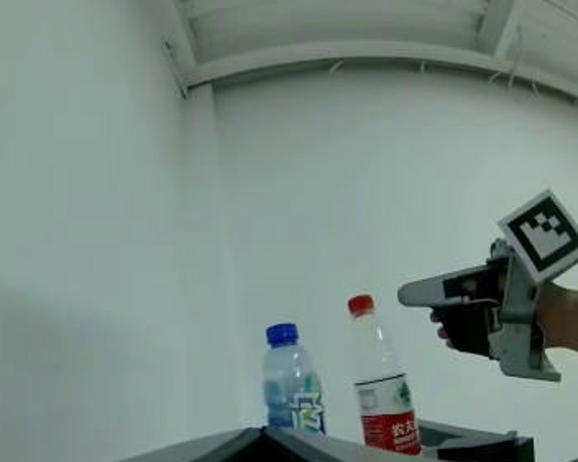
The camera is separated from the red-capped bottle seen at <381, 395> by 9 inches.
distance from the point at <452, 355> to the red-capped bottle seen at <381, 395> is roughly 24 inches
Looking at the point at <314, 351> and the blue-capped bottle seen at <293, 385>, what sits nearer the lens is the blue-capped bottle seen at <293, 385>.
In camera coordinates, the point at <293, 127> has a depth of 46 inches.
Relative to the point at <452, 355>, the point at <462, 143> is further back by 20 inches.
The estimated depth of the point at <58, 252> from the camera is 11 inches.
